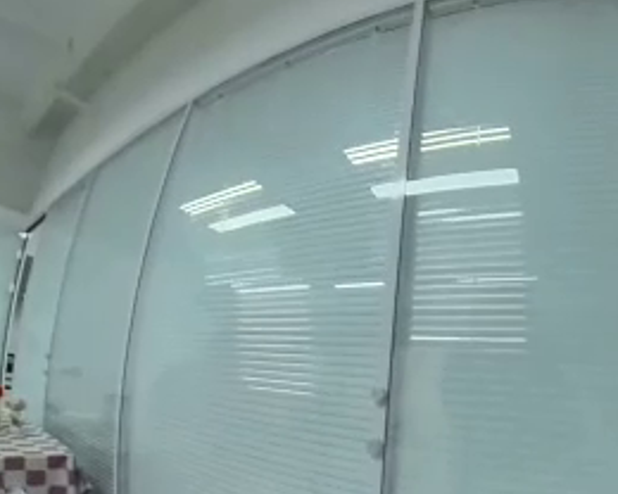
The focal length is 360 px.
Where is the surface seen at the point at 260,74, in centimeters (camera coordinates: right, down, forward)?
(-19.9, -64.2, 137.5)

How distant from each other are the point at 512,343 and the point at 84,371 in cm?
170.8

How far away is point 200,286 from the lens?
1123 millimetres

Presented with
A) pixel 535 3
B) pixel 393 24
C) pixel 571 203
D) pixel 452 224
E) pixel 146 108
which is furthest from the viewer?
pixel 146 108

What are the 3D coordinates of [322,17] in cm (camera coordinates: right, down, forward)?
(0.9, -82.5, 126.1)

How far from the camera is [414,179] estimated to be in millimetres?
802

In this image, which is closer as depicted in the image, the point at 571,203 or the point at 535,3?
the point at 571,203

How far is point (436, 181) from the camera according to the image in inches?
30.20

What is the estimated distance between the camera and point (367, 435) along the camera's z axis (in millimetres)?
649

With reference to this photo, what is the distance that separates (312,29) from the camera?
4.120 feet

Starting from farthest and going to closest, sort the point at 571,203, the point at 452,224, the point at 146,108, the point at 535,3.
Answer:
1. the point at 146,108
2. the point at 535,3
3. the point at 452,224
4. the point at 571,203

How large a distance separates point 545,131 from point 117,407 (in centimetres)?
157.1

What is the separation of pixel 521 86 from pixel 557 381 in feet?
2.178

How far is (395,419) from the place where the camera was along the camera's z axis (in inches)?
24.91

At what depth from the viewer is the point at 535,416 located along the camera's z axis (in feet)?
1.561

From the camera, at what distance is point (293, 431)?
759mm

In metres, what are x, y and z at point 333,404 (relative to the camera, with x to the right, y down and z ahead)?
(0.042, 0.333, 0.720)

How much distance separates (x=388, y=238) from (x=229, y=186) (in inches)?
24.68

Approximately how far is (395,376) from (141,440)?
0.954m

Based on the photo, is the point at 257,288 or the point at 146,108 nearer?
the point at 257,288

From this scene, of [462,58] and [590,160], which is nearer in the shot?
[590,160]

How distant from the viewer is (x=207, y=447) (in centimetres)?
90.6

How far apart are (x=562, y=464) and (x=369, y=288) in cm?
51.8
